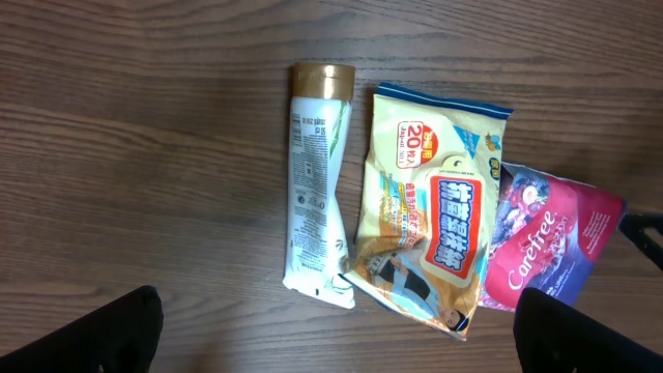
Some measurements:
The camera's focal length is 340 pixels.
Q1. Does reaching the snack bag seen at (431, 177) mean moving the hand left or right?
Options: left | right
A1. right

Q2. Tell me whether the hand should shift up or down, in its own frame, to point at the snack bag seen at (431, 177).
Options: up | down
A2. down

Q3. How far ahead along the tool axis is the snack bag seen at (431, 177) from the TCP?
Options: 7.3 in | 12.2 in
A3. 7.3 in

